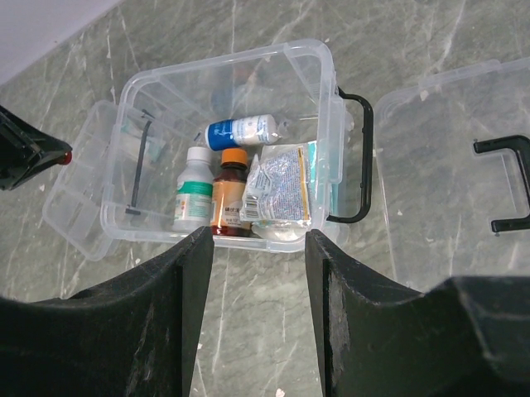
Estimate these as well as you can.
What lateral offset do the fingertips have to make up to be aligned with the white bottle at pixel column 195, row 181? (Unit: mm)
left 82
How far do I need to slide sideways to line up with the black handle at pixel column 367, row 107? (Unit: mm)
right 84
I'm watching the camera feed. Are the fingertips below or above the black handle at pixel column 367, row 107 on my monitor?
Below
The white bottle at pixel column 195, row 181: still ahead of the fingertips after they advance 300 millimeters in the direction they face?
No
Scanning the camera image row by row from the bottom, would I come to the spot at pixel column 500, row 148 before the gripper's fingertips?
No
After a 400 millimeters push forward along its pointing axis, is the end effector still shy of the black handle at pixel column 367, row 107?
No
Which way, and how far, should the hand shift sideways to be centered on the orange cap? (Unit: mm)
left 36
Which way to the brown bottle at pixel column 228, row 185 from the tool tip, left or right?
left
